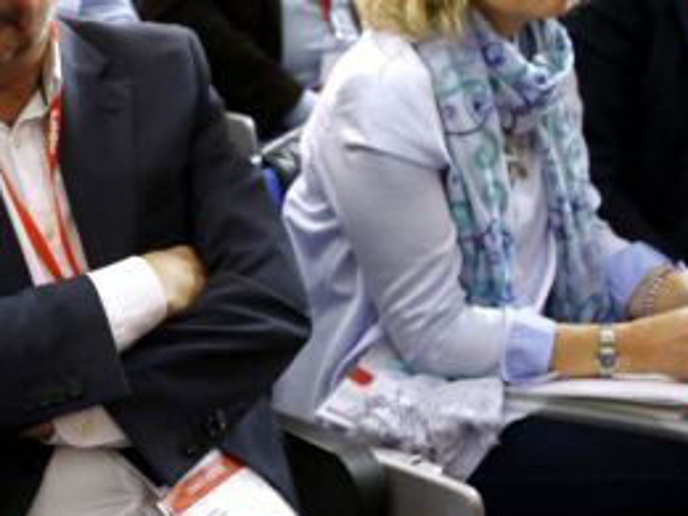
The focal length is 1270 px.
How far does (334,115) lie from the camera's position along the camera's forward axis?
195 centimetres

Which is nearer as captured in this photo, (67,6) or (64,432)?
(64,432)

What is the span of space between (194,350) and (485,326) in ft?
1.99

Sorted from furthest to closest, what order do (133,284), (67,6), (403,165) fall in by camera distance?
1. (67,6)
2. (403,165)
3. (133,284)

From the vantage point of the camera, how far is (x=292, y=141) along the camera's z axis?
2.55 meters

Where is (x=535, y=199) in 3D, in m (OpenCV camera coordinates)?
(0.30, -0.10, 2.16)

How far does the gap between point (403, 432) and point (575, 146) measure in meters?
0.61

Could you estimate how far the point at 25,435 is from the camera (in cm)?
145

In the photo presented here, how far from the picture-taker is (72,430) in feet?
4.87

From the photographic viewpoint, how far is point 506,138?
2107 millimetres

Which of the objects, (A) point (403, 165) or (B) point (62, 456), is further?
(A) point (403, 165)

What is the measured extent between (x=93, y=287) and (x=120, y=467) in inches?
9.7

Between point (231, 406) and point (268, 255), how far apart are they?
197mm

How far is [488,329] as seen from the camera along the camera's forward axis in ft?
6.48

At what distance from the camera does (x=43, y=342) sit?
1.37 metres

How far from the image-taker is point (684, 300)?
7.42 ft

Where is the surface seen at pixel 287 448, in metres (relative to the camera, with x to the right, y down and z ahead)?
(-0.08, 0.27, 1.79)

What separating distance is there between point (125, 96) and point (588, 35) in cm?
118

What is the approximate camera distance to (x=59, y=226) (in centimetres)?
160

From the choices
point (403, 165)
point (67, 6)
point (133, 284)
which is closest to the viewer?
point (133, 284)

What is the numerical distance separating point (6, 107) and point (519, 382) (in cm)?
89

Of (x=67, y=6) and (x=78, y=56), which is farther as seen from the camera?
(x=67, y=6)

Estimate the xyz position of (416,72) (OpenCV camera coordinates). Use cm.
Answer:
(10, -28, 195)
